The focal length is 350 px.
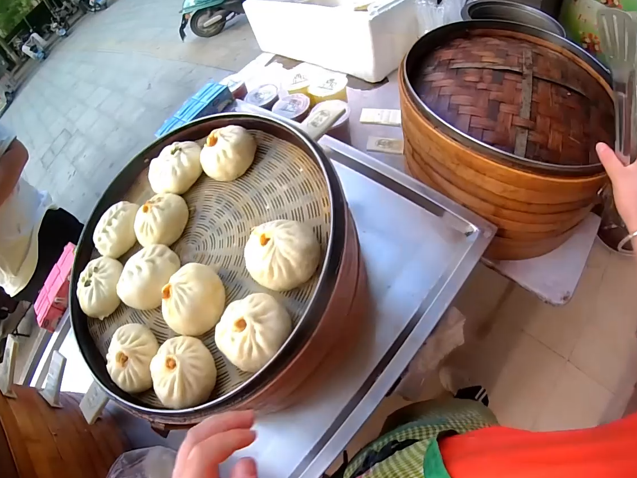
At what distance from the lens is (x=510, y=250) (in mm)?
581

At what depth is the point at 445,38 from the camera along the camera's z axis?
556 mm

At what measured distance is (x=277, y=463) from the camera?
0.439 metres

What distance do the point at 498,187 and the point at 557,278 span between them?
0.277m

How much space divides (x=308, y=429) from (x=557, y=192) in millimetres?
504

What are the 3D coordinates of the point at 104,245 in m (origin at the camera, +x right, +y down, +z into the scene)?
(-0.316, -0.001, 0.436)

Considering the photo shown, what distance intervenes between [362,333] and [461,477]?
334 millimetres

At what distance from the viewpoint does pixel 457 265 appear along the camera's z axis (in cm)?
49.6

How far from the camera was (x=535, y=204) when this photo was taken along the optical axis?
0.427 metres

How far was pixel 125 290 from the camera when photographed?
382 mm

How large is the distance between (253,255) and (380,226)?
261mm

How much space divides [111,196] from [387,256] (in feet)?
1.498

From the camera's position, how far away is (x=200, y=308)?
358mm

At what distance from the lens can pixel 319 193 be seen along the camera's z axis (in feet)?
1.367

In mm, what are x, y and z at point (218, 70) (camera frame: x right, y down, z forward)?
(-942, -1557, 2809)

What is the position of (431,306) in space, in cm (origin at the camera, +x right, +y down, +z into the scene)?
(16.2, 9.6, 46.9)

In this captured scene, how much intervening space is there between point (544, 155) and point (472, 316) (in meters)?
1.012

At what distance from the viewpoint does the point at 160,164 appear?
462 mm
